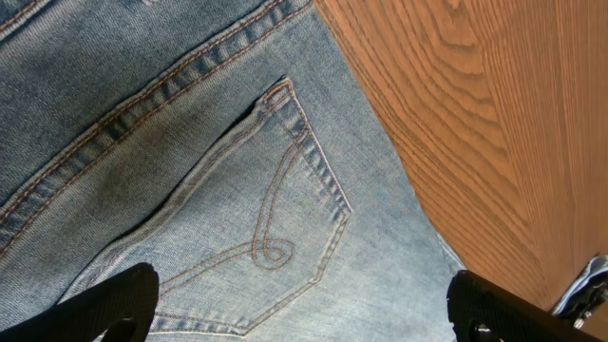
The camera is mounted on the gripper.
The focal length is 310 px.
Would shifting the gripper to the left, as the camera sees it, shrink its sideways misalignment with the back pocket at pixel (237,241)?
Yes
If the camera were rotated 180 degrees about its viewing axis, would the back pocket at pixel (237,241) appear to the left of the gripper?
No
